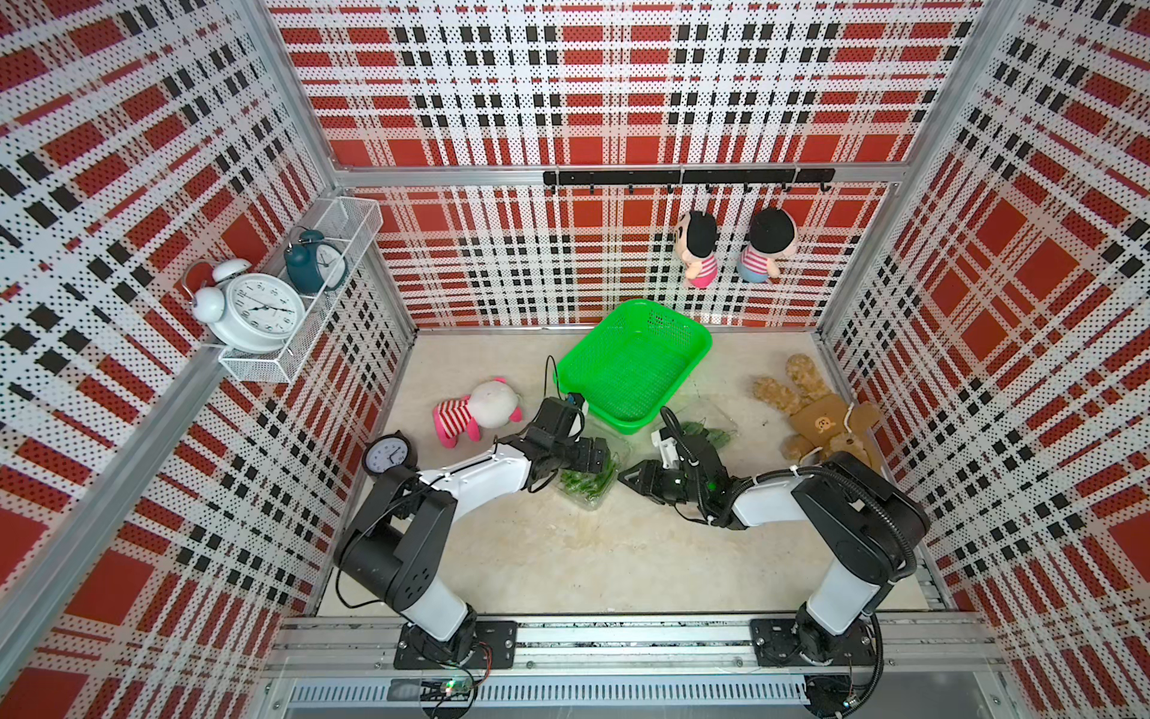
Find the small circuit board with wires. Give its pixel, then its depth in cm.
(440, 688), 70.9 cm
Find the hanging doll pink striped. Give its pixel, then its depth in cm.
(695, 238), 95.6 cm
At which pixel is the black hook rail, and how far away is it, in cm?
(746, 177), 91.0 cm
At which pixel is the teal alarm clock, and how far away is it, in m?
(314, 265), 0.724 m
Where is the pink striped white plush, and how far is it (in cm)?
(495, 404), 100.1 cm
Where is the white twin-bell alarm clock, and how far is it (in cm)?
(245, 312), 62.3 cm
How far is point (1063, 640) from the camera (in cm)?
63.9
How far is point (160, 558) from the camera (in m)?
0.57
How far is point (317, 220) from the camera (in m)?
0.84
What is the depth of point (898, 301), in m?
0.98
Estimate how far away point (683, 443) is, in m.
0.77
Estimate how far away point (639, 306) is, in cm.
117.5
